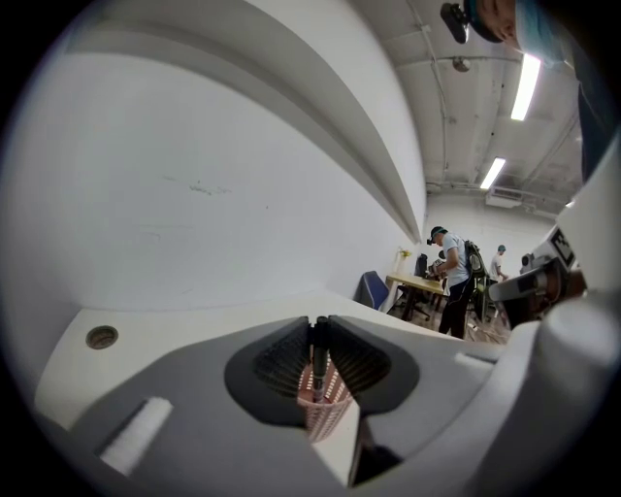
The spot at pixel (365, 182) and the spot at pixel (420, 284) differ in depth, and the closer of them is the spot at pixel (365, 182).
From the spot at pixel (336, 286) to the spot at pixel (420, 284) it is 44.2 in.
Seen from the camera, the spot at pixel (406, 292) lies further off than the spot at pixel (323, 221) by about 61.9 in.
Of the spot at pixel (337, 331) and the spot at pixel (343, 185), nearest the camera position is the spot at pixel (337, 331).
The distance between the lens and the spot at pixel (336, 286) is 28.6 in.
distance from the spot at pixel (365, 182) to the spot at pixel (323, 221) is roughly 17.5 in
